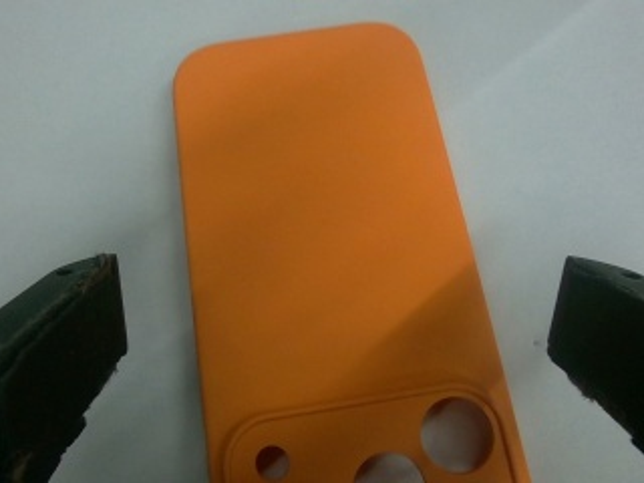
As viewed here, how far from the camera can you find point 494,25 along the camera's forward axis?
145mm

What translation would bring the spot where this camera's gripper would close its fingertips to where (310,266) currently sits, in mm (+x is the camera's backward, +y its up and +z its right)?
(-3, 0, -7)

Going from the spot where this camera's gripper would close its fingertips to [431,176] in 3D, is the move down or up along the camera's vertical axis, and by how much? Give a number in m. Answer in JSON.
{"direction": "up", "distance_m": 0.025}

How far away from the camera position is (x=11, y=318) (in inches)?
2.36

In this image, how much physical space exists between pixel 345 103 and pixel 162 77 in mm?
60

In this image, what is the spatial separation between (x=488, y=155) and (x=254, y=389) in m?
0.096

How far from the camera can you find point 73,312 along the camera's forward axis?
0.067 m

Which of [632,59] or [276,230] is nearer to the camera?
[276,230]

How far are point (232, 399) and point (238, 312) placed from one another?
0.070 feet

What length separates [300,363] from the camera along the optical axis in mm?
110

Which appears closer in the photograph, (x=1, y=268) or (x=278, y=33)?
(x=1, y=268)

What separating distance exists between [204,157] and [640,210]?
0.420 ft

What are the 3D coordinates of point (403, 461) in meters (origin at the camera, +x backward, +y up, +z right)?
(-0.112, -0.056, 0.021)

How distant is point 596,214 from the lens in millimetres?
132

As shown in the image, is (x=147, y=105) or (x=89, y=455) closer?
(x=89, y=455)

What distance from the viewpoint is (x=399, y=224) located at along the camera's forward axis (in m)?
0.120

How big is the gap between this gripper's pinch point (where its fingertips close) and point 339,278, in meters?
0.004

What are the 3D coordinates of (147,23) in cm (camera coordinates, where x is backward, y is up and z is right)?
(-14.1, 7.3, -5.8)

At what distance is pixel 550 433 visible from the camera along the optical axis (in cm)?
11.7

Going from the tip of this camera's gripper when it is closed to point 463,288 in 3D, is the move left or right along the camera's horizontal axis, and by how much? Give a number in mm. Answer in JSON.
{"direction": "right", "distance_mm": 33}

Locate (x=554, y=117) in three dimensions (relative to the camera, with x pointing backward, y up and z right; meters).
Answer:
(-0.138, 0.038, 0.072)

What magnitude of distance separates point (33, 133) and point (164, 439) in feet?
0.332

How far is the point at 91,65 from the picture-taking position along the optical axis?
13.7 centimetres

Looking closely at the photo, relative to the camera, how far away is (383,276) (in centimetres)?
11.6
